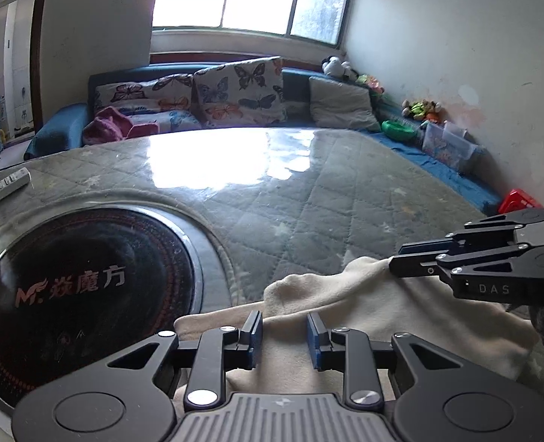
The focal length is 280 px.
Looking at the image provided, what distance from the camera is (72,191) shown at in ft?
0.962

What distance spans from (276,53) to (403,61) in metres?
1.239

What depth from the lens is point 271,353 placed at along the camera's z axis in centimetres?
14.7

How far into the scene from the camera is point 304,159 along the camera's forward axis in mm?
447

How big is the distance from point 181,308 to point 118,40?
6.353 feet

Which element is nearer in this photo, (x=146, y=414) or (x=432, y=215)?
(x=146, y=414)

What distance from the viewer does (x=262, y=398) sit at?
0.057 meters

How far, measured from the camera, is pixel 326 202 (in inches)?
13.39

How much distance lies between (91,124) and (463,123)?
8.342ft

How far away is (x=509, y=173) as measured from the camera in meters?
1.472

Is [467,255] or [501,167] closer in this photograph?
[467,255]

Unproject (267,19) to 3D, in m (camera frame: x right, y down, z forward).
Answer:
(-0.068, -2.089, 2.320)

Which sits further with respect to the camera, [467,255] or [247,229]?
[247,229]

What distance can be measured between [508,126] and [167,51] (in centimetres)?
267.0

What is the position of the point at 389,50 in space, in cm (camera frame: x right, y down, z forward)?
(113.2, -174.3, 221.6)

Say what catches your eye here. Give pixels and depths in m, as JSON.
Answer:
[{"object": "red stool", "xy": [519, 202], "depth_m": 1.207}, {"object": "round quilted table", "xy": [301, 211], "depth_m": 0.314}, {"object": "black round hob", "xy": [76, 286], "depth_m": 0.184}, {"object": "cream cloth", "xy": [414, 316], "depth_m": 0.176}]

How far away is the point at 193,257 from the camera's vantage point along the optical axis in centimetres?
23.5

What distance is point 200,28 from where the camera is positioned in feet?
6.901
